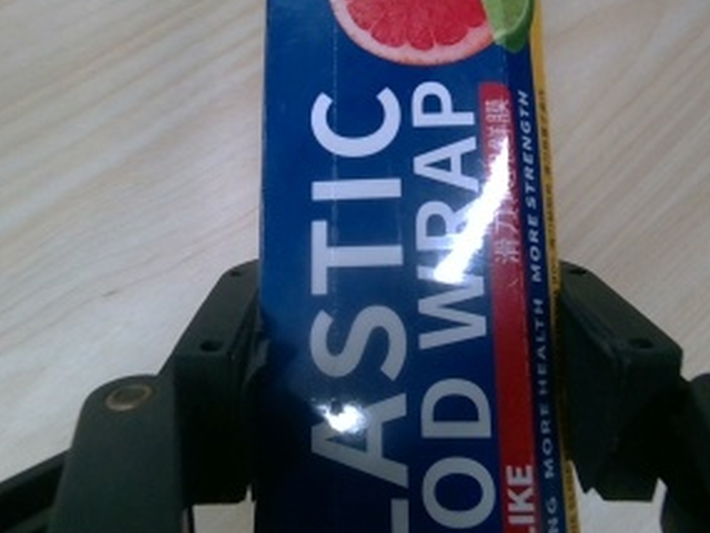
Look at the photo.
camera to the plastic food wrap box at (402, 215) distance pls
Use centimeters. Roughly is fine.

Approximately 9 centimeters

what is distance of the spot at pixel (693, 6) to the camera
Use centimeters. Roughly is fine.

Approximately 17 centimeters

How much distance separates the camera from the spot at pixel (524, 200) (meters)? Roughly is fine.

Approximately 0.09 meters

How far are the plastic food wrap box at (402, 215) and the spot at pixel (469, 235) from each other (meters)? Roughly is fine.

Approximately 0.01 meters

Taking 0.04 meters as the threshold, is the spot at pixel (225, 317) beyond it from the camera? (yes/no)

Yes

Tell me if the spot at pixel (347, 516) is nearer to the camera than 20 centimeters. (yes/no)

Yes

